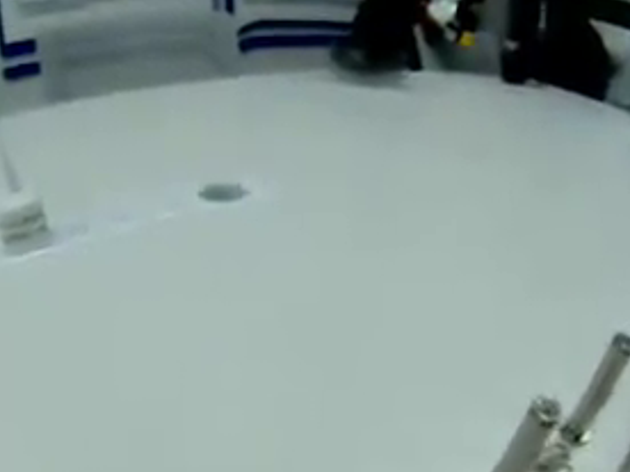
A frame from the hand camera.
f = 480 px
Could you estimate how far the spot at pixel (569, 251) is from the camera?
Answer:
37.5 cm
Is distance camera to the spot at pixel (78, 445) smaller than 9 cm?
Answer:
no
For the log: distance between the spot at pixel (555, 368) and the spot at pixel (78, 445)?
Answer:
24.8 cm
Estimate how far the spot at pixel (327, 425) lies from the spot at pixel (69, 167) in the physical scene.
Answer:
41.2 cm
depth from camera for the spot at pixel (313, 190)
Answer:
43.3 cm
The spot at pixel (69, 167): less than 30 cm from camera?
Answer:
no
